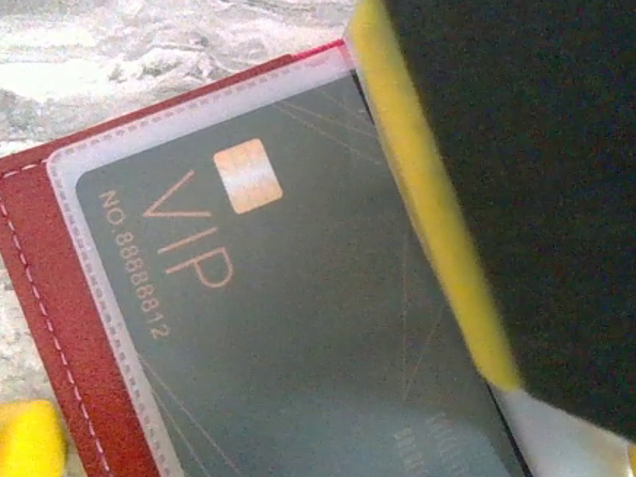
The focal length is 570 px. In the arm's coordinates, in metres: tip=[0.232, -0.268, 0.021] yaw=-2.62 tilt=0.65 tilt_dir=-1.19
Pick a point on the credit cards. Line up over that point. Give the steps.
Credit cards: pixel (299, 349)
Going straight down, the gripper lands at: (344, 433)
Error right in the image ≈ -0.007 m
Error up in the image ≈ 0.013 m
Image right, in the arm's axes = (cos(yaw), sin(yaw)) = (cos(-2.62), sin(-2.62)) = (-0.867, -0.498)
Image up, in the arm's axes = (-sin(yaw), cos(yaw)) = (0.498, -0.867)
Move = error right * image right + error up * image up = -0.007 * (-0.867, -0.498) + 0.013 * (0.498, -0.867) = (0.013, -0.008) m
Goal = tip + move = (0.232, -0.268) + (0.013, -0.008) = (0.245, -0.276) m
Length of the move = sqrt(0.013^2 + (-0.008)^2) = 0.015 m
Lined up before moving (within 0.02 m)? 0.015 < 0.02, so yes
